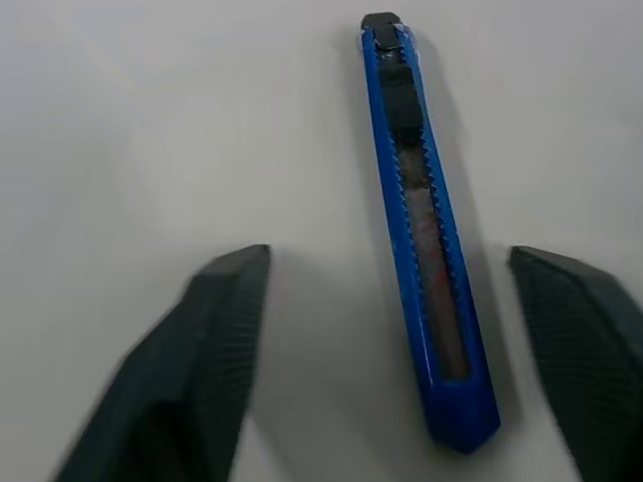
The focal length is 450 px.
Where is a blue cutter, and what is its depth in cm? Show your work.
Location: (440, 321)
Opposite edges: (390, 239), (454, 225)
Size in the image = √((454 - 390)² + (239 - 225)²) = 66 px
Real size ≈ 1.5 cm
Distance = focal length × real size / size in the image = 450 × 1.5 / 66 = 10.2 cm
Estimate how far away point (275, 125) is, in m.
0.13
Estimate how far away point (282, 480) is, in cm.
8.7
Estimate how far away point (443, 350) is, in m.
0.09
